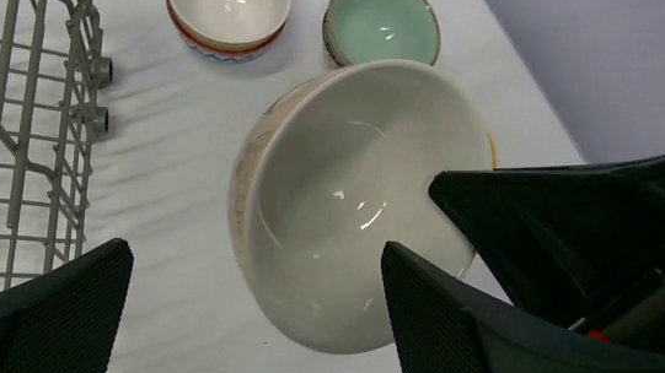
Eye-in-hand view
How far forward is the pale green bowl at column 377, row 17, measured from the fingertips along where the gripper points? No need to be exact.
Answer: 38 cm
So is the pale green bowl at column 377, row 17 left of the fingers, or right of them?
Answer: right
